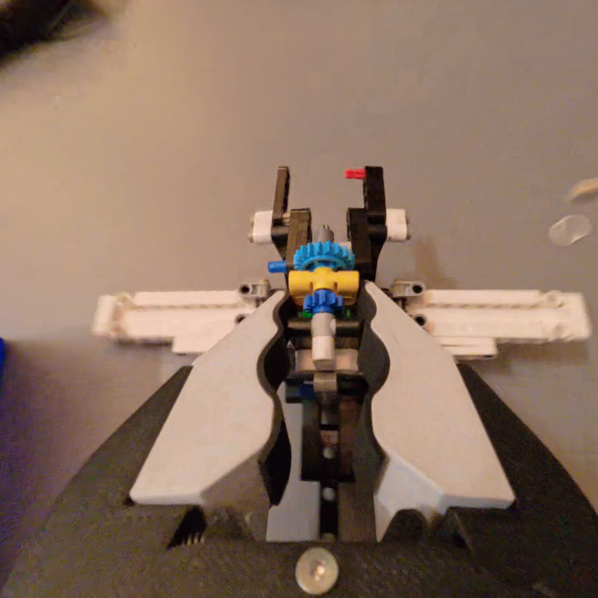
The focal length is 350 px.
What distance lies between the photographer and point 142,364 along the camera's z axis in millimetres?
187

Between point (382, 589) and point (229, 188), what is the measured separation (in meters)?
0.223

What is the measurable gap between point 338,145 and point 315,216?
0.058 m

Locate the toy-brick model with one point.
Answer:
[323,274]

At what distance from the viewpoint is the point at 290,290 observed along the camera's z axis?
0.128 m

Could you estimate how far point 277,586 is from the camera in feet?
0.148

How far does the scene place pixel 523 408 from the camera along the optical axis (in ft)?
0.580

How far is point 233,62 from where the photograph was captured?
274mm

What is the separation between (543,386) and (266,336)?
0.167 metres

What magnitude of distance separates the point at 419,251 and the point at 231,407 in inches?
6.65

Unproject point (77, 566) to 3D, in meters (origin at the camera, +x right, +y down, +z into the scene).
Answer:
(-0.034, 0.041, 0.053)

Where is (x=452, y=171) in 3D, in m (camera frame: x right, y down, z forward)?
(0.103, -0.082, 0.236)

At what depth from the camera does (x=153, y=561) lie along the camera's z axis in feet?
0.163

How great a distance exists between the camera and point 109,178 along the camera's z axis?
0.235 m

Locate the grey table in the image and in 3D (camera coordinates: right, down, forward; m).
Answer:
(357, 92), at (0.043, -0.144, 0.263)

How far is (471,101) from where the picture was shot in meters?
0.260

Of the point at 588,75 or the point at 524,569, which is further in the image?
the point at 588,75
